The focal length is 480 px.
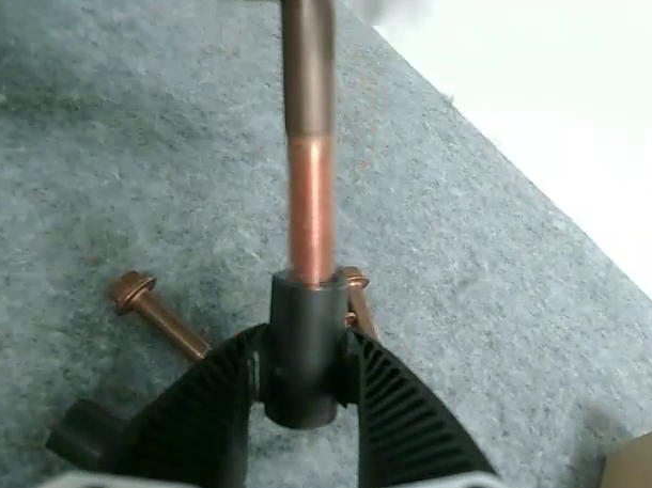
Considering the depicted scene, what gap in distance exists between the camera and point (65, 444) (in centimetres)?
15.0

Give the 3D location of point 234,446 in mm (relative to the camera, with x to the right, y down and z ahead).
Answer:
(-16, 36, 86)

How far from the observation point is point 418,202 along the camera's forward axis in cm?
34.1

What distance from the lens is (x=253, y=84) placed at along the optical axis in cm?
33.7

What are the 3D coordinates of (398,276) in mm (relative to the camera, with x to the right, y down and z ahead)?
(42, 19, 282)

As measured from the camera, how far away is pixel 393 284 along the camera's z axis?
27.6 centimetres

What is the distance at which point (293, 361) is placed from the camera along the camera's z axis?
0.379 ft

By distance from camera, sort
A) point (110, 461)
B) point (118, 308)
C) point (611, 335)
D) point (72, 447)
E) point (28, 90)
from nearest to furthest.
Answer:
1. point (110, 461)
2. point (72, 447)
3. point (118, 308)
4. point (28, 90)
5. point (611, 335)

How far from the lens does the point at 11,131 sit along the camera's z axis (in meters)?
0.22

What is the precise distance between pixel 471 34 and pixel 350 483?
0.40m

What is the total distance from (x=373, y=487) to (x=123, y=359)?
0.446 ft

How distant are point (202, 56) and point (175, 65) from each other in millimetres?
27

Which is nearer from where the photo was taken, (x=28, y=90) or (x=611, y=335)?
(x=28, y=90)

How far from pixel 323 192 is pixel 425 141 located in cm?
31.0

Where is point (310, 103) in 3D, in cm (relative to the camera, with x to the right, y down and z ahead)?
(-0.3, -3.0, 10.4)

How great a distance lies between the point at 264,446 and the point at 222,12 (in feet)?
1.08

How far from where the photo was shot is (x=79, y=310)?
0.615ft

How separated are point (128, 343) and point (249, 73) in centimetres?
22.4

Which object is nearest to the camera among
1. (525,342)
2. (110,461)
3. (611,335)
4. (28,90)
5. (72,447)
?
(110,461)

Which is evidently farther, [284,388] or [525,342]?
[525,342]

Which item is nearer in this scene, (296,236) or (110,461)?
(110,461)

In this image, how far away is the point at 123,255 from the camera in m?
0.21

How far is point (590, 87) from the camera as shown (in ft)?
1.29
